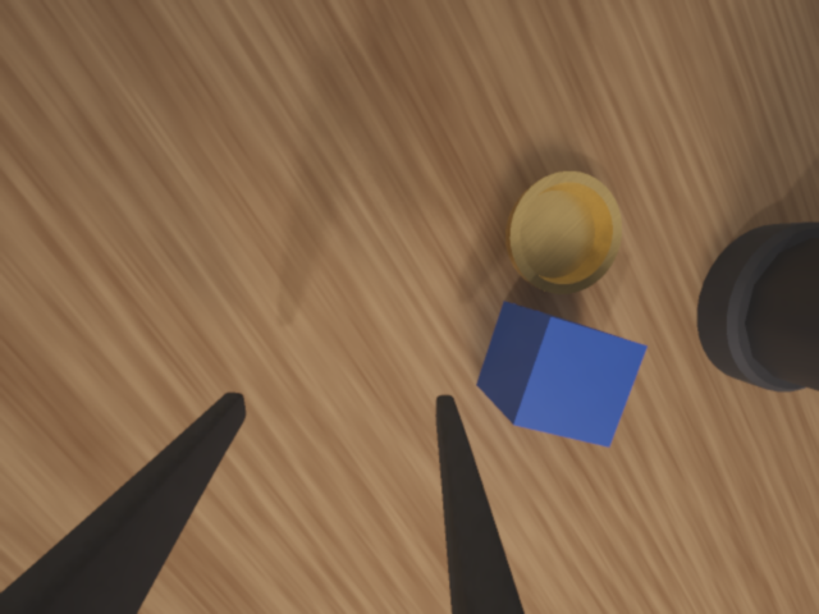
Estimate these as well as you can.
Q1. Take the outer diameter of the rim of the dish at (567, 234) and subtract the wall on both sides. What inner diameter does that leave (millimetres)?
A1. 46

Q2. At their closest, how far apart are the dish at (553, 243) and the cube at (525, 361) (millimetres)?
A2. 10

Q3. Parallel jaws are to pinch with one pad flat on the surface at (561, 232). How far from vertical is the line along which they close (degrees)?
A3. 0

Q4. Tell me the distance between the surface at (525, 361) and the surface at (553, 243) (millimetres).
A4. 65

